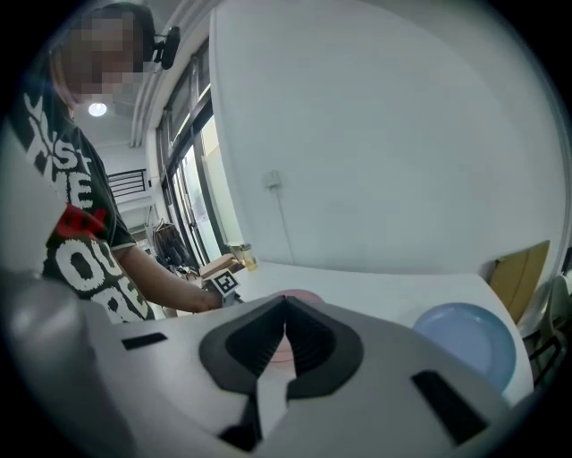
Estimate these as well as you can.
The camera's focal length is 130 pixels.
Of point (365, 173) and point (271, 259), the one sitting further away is point (271, 259).
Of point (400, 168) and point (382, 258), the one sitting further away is point (382, 258).
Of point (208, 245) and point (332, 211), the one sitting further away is point (208, 245).
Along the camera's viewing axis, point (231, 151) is eight hundred four millimetres out.
